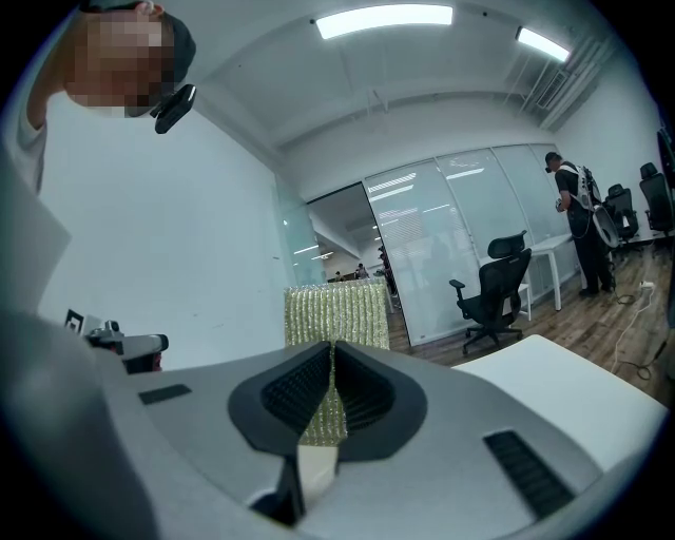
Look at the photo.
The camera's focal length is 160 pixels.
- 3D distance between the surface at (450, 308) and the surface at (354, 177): 7.3 ft
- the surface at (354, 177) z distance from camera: 6.9 ft
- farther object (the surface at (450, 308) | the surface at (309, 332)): the surface at (450, 308)
